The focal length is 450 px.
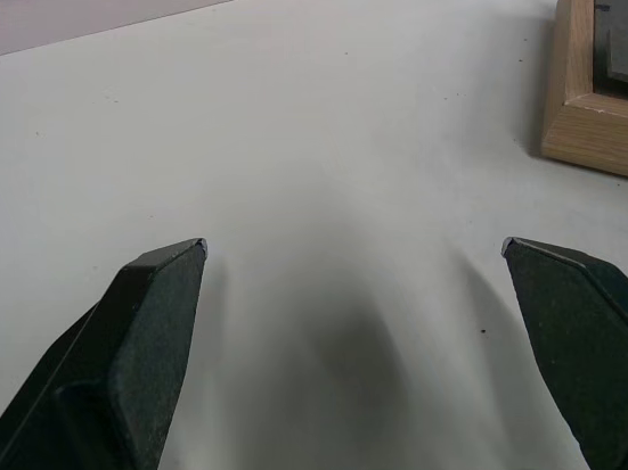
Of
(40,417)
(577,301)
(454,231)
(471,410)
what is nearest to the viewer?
(40,417)

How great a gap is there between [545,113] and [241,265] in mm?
123

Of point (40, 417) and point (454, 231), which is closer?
point (40, 417)

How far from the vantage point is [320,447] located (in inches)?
3.83

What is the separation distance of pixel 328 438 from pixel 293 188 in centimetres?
7.4

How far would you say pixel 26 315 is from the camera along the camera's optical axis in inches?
4.42

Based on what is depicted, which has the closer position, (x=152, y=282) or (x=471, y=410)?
(x=152, y=282)

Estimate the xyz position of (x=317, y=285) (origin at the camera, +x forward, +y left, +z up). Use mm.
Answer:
(122, -1, -14)

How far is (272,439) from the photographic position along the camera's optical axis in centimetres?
9.8

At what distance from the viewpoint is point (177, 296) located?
0.086 meters

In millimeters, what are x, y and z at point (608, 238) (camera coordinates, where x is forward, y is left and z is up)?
(133, -89, -1)

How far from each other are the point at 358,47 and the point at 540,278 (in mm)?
136

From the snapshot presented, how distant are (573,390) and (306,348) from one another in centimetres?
5.9

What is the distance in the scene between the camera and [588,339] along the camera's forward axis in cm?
7.3

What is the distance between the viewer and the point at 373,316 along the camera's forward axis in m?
0.117

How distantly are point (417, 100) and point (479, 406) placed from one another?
111mm

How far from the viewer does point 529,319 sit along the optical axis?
0.305 feet

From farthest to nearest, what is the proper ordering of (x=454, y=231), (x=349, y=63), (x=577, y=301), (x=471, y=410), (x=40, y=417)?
(x=349, y=63)
(x=454, y=231)
(x=471, y=410)
(x=577, y=301)
(x=40, y=417)

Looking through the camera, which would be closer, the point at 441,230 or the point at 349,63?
the point at 441,230

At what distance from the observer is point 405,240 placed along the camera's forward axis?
0.429 ft

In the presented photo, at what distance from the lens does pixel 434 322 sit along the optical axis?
0.114 m

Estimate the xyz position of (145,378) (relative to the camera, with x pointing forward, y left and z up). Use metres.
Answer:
(0.070, 0.026, -0.022)
